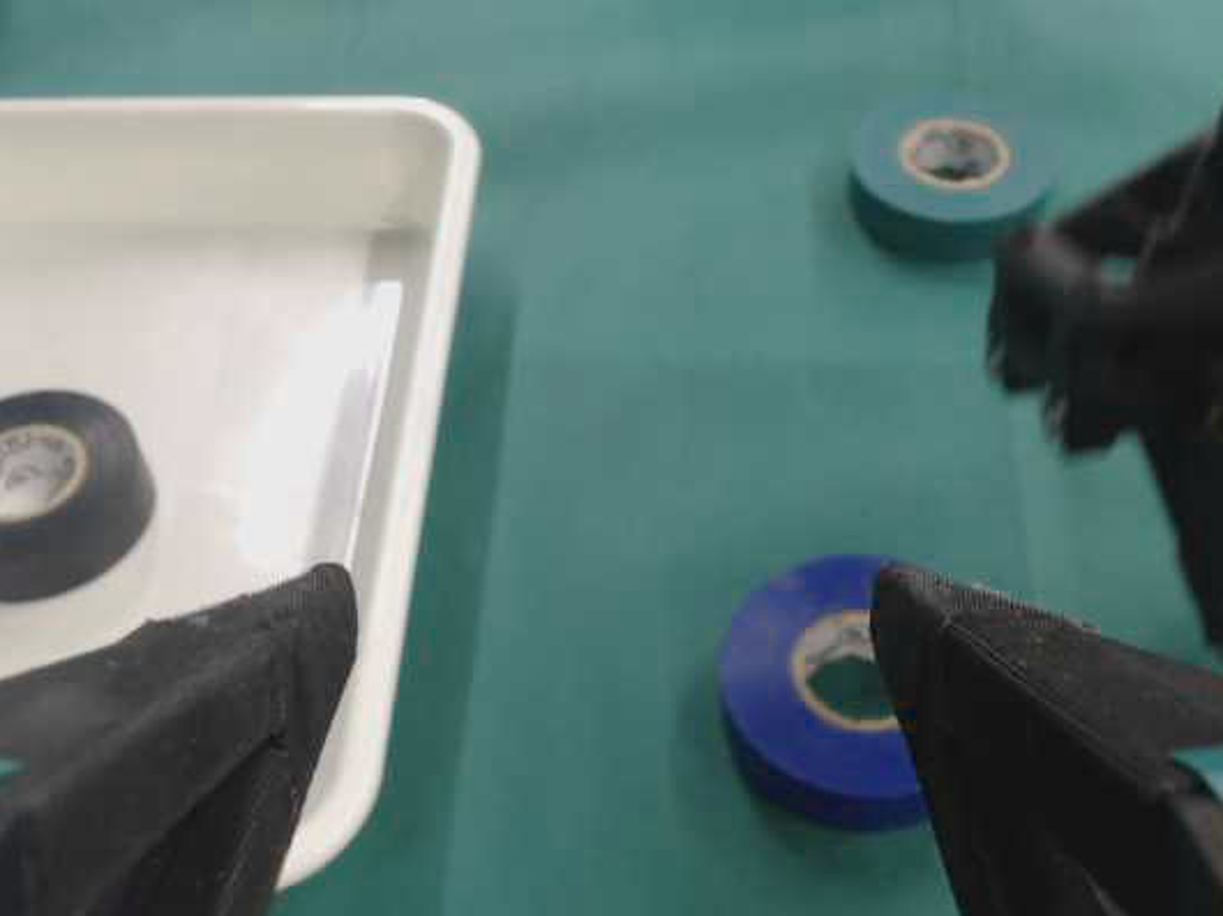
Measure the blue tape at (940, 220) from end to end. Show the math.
Real span ≈ 6.7 cm
Opposite edges: (854, 178), (1051, 178)
Span in the image = 1051 - 854 = 197 px
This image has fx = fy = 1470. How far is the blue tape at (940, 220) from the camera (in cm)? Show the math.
Depth = focal length * real span / span in the image = 1470 * 6.7 / 197 = 50.0 cm
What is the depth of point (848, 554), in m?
0.408
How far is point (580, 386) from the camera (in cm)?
47.8
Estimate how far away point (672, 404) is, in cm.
47.2
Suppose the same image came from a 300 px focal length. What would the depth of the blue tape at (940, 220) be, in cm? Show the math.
Depth = focal length * real span / span in the image = 300 * 6.7 / 197 = 10.2 cm
